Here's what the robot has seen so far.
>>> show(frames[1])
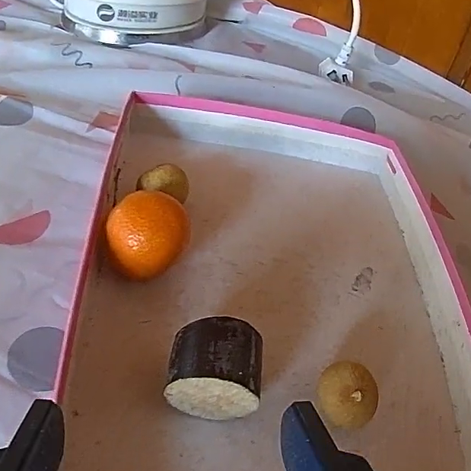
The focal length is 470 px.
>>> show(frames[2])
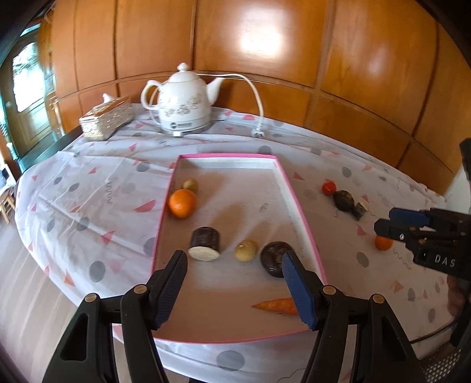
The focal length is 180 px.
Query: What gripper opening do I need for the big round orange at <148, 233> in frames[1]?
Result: 3.9 cm
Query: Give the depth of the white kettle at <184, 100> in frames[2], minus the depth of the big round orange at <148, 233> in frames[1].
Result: 18.1 cm
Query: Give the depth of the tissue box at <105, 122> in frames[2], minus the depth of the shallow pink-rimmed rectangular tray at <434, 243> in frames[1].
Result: 17.4 cm
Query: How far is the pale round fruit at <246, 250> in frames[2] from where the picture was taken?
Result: 20.3 cm
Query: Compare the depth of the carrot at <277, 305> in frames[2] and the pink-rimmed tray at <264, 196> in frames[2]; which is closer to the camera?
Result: the carrot
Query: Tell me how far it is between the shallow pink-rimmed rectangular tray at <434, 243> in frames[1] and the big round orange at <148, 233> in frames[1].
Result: 16.3 cm
